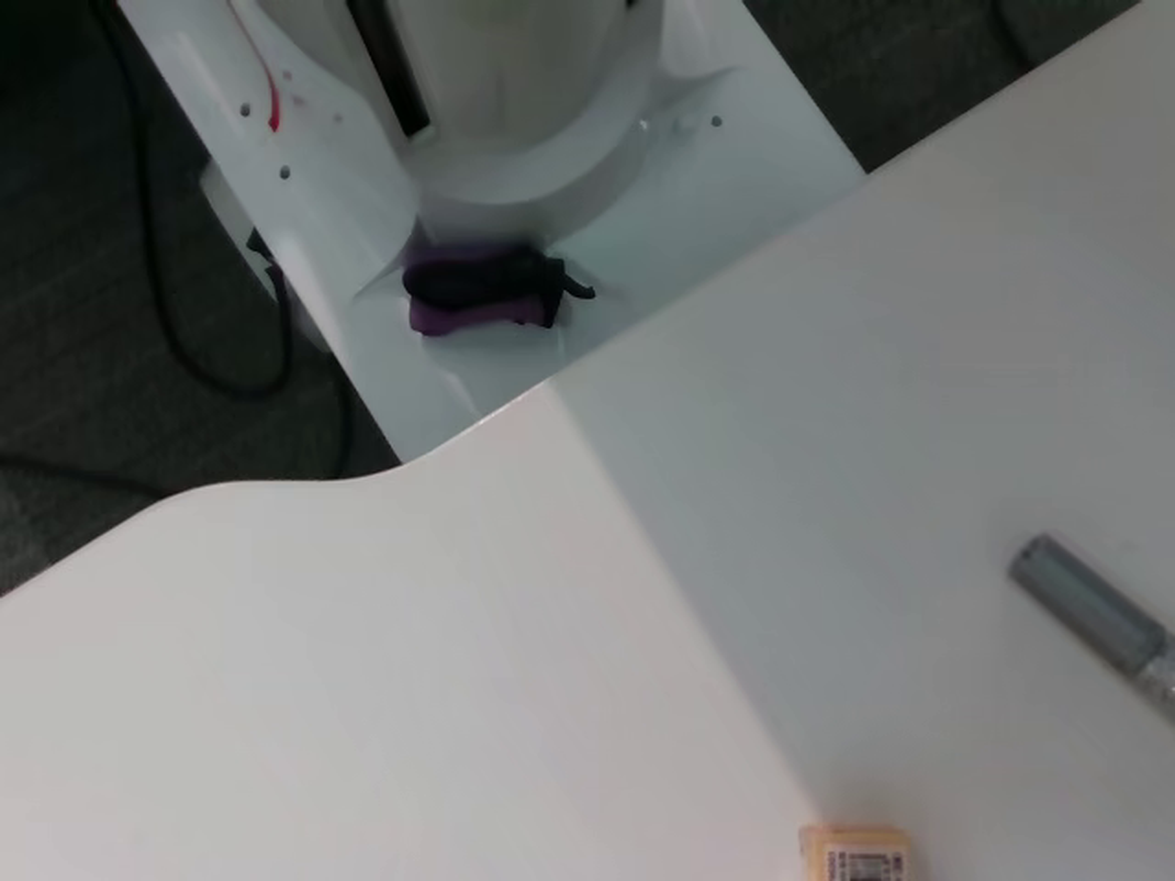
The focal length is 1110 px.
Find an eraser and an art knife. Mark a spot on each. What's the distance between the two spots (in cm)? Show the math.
Eraser: pixel (854, 854), depth ≈ 23.4 cm
Art knife: pixel (1100, 623), depth ≈ 25.2 cm
Difference in the image plane ≈ 7.5 cm
Depth difference = 25.2 - 23.4 = 1.8 cm
Straight-line distance = √(difference in the image plane² + depth difference²) = √(7.5² + 1.8²) = 7.7 cm
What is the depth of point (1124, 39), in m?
0.282
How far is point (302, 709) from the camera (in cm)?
25.6
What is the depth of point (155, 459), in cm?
105.6
